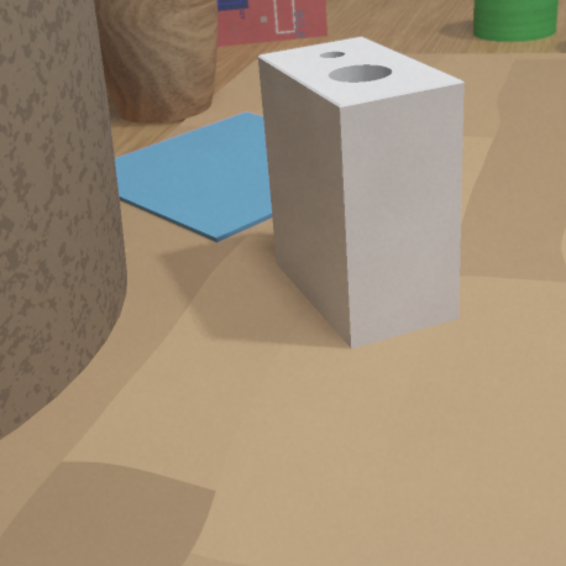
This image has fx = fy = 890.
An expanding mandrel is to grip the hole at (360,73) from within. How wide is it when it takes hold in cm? 1.8 cm.
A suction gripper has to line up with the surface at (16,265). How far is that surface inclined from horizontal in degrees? 87°.
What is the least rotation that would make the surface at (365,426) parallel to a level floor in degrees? 0°.
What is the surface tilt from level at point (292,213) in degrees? 90°.
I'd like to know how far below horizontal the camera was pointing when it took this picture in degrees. 28°.
